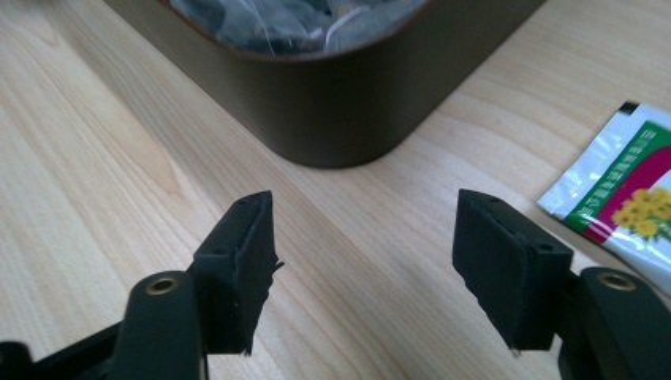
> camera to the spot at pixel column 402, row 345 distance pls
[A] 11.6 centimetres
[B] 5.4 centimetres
A
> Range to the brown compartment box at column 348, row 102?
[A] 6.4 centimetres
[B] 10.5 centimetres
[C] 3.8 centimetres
B
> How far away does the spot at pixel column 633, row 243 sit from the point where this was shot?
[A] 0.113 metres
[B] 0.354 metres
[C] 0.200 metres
A
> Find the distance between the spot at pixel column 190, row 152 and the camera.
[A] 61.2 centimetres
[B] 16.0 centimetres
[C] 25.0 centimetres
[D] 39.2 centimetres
B
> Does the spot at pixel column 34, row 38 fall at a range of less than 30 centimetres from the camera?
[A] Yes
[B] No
A
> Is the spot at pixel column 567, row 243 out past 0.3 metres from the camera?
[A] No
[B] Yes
A
